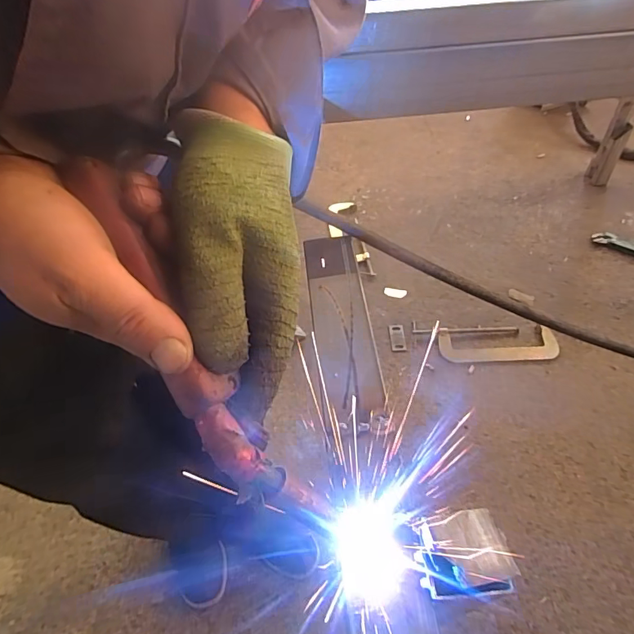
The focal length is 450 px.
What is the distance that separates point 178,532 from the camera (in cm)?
89.9

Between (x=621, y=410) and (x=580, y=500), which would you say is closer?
(x=580, y=500)

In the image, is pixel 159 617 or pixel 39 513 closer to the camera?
pixel 159 617

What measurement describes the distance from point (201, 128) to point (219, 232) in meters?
0.062

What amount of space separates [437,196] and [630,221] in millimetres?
699

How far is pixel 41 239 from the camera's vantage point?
0.178m

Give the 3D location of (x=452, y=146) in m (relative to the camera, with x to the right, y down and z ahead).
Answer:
(0.635, -0.804, 2.081)

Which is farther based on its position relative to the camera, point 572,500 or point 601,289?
point 601,289

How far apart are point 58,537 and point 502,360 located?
1195 mm

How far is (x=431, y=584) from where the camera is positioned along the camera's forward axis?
10.01 inches

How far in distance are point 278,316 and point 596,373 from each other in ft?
4.198

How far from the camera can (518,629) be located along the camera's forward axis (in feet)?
2.878

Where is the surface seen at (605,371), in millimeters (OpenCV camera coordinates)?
(790, 147, 1226)

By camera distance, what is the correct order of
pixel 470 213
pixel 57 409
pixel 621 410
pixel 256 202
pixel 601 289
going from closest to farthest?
pixel 256 202
pixel 57 409
pixel 621 410
pixel 601 289
pixel 470 213

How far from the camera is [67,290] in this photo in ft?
0.609

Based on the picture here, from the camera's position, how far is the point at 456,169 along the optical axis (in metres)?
1.912

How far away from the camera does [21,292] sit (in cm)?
19.0

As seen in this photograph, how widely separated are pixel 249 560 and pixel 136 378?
633mm

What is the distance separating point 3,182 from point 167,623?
989 mm

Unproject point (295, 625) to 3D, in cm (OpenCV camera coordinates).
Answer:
(-4.2, 60.3, 88.7)

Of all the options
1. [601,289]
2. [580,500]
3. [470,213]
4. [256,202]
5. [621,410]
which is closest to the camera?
[256,202]

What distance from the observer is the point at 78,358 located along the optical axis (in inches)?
17.63

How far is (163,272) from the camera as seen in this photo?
226mm
